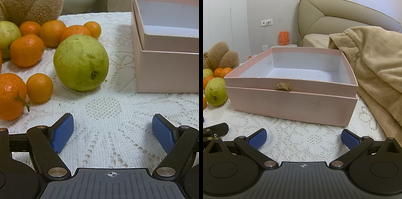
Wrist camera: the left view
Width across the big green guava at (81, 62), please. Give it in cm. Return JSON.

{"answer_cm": 5.8}

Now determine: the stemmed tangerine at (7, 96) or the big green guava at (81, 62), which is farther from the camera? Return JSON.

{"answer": "big green guava"}

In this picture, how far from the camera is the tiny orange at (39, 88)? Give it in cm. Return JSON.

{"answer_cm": 17.4}

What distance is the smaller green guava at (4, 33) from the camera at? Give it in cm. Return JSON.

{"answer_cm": 22.9}

